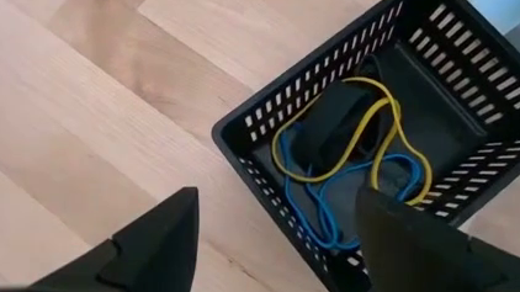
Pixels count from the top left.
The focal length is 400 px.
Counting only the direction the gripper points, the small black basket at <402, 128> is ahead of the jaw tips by 145 millimetres.
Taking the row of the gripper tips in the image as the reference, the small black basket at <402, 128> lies above it.
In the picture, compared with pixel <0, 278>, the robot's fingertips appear higher.
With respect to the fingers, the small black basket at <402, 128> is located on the right.
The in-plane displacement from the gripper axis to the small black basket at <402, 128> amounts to 89 millimetres right and 29 millimetres down.
